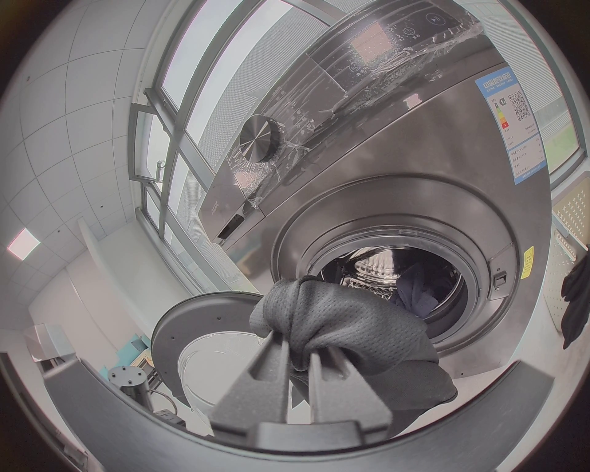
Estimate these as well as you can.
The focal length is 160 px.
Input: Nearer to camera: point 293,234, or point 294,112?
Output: point 294,112
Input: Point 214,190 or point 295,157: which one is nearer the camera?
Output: point 295,157
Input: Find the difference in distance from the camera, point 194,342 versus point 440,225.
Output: ~12.9cm
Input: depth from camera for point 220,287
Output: ~246.2cm
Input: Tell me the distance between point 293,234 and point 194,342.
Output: ~32.5cm
